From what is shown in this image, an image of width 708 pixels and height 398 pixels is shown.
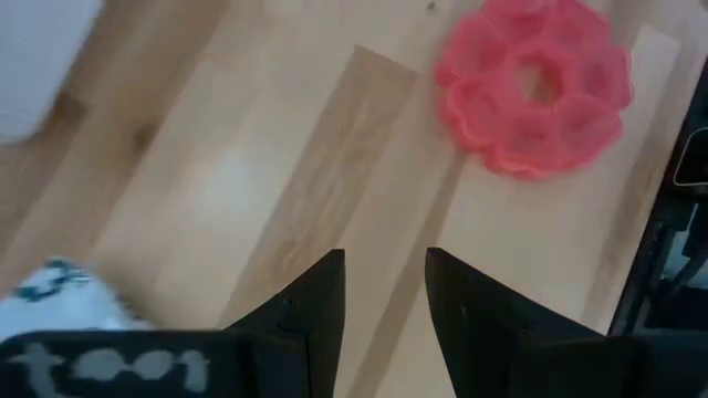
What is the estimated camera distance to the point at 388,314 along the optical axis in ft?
0.740

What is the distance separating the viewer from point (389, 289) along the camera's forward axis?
0.227 metres

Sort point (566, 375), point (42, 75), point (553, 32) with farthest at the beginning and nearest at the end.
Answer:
point (553, 32) → point (42, 75) → point (566, 375)

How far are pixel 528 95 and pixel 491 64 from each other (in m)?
0.037

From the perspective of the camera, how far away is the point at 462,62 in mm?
231

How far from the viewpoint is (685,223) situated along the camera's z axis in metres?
0.238

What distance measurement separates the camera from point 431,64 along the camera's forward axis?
24.4 centimetres

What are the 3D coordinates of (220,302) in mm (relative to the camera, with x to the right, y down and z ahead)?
(-83, 61, 218)

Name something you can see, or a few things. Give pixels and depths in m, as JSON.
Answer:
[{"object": "pink roll", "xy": [537, 88], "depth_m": 0.246}, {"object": "packet", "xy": [50, 290], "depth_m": 0.179}]

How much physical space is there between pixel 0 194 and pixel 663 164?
43.4cm

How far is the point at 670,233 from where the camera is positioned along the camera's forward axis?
0.240 meters

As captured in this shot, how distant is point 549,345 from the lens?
5.2 centimetres

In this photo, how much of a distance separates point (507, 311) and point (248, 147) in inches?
7.73

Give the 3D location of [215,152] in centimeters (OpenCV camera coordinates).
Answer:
(-8.9, -3.2, 22.6)

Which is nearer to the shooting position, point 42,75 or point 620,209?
point 42,75

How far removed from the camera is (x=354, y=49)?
0.788ft

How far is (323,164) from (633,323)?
23.3 cm

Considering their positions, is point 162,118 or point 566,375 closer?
point 566,375
